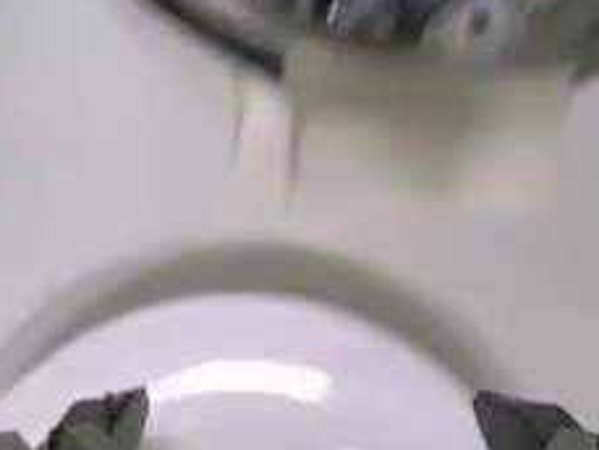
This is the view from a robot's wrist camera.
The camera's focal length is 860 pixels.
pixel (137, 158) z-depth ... 17.0in
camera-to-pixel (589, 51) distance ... 9.3in
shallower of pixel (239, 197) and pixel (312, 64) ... pixel (312, 64)
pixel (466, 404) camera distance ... 16.9in
